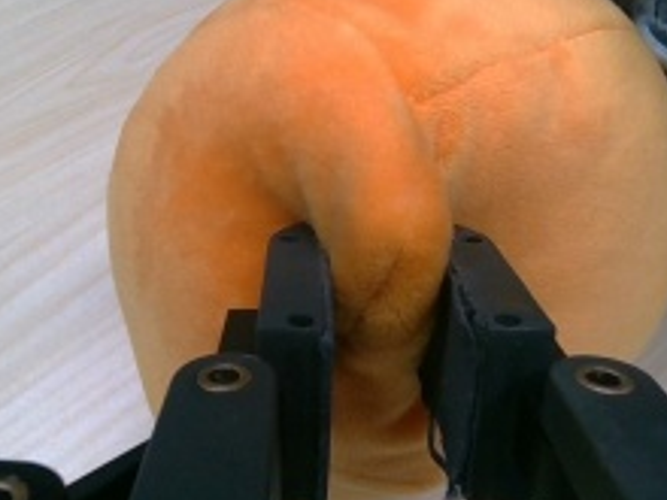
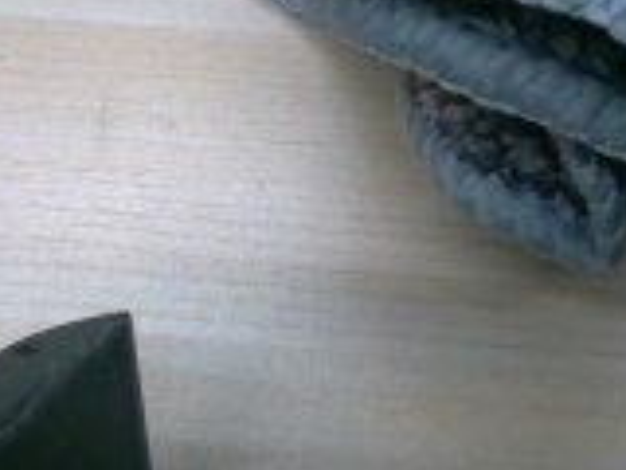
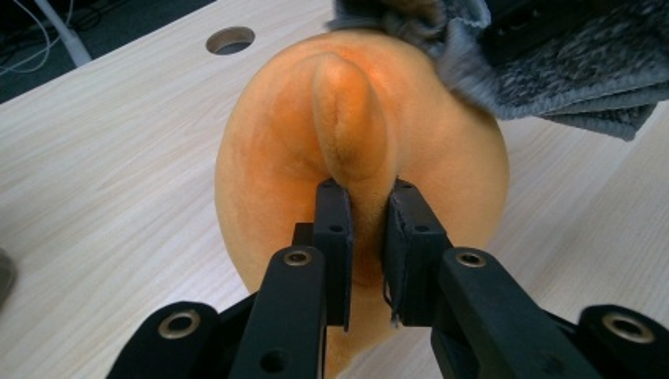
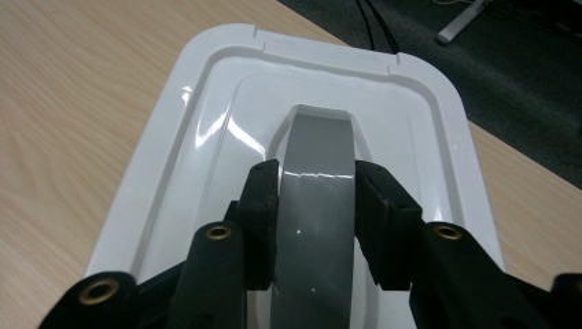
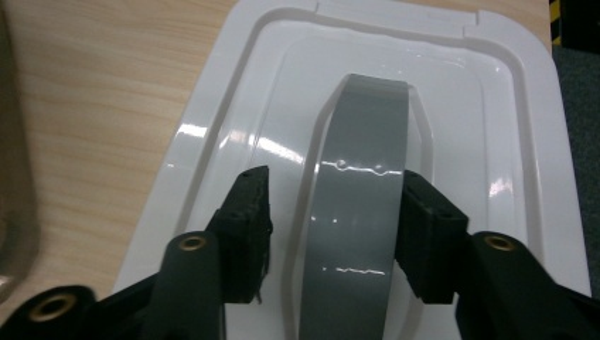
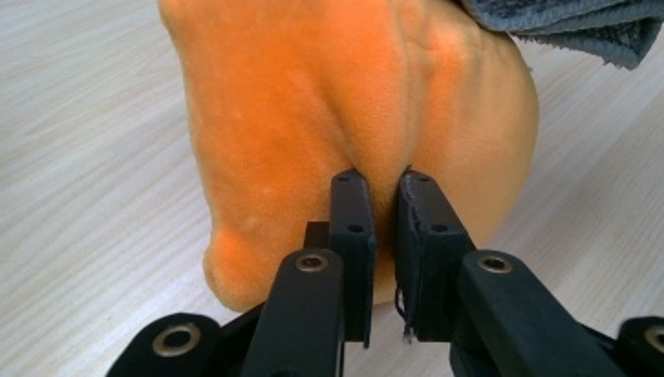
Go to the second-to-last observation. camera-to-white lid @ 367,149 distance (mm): 101
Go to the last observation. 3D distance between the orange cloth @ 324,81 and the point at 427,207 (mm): 40
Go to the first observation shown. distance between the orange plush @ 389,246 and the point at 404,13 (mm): 35
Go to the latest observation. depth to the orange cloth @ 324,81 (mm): 97
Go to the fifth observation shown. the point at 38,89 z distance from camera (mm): 156
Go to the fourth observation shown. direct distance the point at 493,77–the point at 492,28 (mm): 397
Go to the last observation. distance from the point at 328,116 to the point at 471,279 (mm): 53
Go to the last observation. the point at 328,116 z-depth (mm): 99
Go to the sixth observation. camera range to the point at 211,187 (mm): 111
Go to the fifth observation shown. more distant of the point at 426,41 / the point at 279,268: point at 426,41
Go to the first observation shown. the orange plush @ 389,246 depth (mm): 88
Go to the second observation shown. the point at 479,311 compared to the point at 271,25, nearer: point at 479,311
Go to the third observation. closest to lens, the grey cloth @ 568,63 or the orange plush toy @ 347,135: orange plush toy
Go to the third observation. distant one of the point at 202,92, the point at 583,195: point at 202,92
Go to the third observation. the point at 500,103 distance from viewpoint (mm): 111
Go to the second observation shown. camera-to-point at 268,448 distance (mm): 102
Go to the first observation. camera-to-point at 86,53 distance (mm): 271
